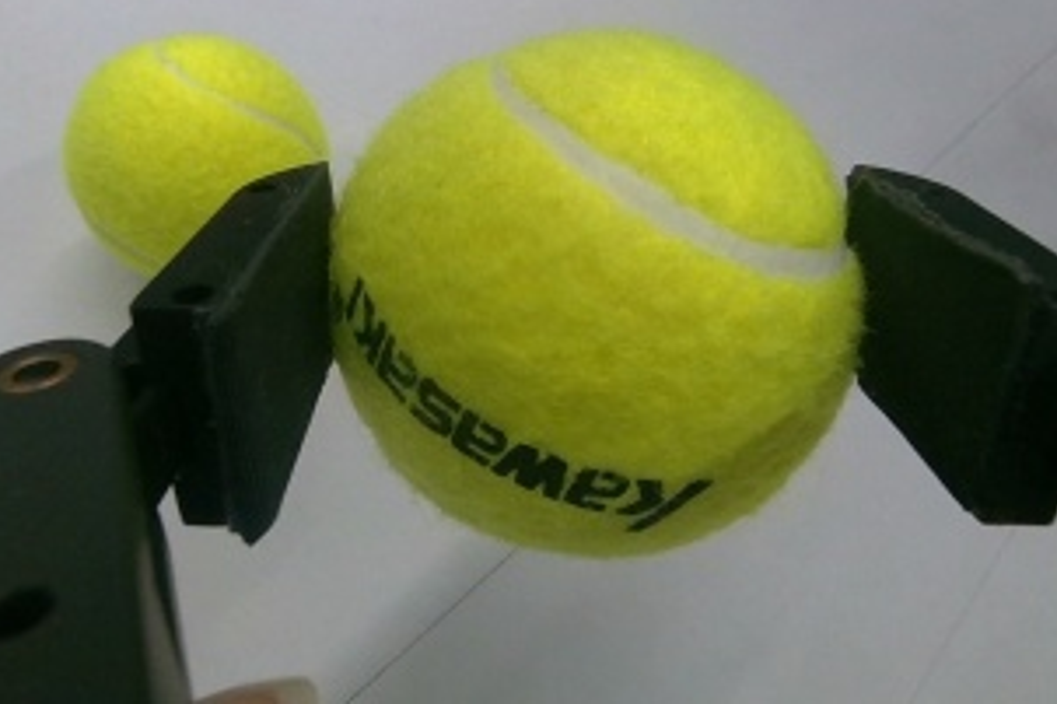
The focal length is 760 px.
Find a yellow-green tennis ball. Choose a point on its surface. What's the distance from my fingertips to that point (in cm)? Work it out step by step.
Where the fingertips would meet: pixel (572, 251), depth ≈ 10.8 cm
Yellow-green tennis ball: pixel (197, 120), depth ≈ 17.9 cm
Forward = object depth − fingertip depth = 17.9 − 10.8 = 7.1 cm
Right of the fingertips ≈ -8.5 cm
Down from the fingertips ≈ -3.4 cm
Total distance = √(forward² + right² + down²) = √(7.1² + (-8.5)² + (-3.4)²) = 11.6 cm
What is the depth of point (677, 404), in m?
0.083
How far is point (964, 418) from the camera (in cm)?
8.5
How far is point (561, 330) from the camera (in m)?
0.082
